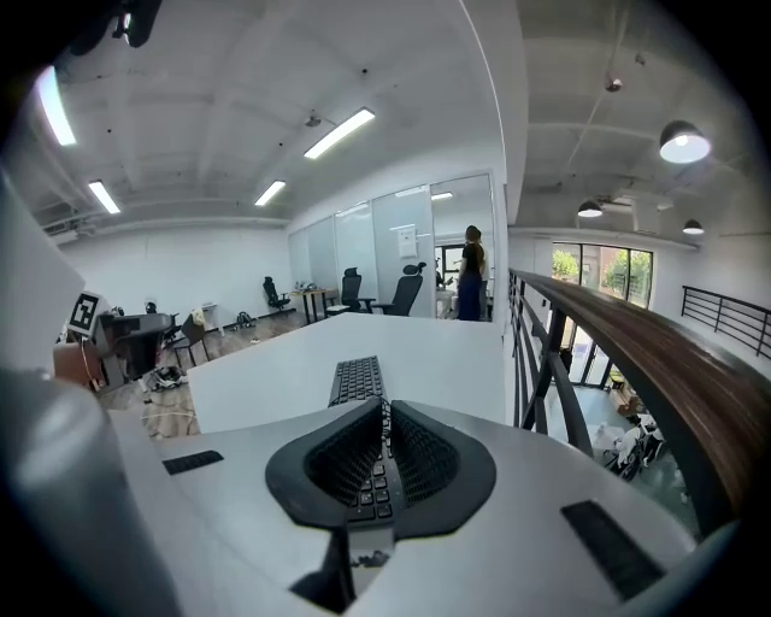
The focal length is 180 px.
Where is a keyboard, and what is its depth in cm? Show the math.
Location: (355, 380)
Edges: (332, 384), (381, 375)
Size in the image = √((381 − 332)² + (384 − 375)²) = 50 px
Actual size ≈ 12.4 cm
Depth = focal length × actual size / size in the image = 180 × 12.4 / 50 = 44.6 cm
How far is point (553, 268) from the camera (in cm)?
385.3
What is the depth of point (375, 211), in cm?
309.3
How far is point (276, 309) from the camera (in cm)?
510.0
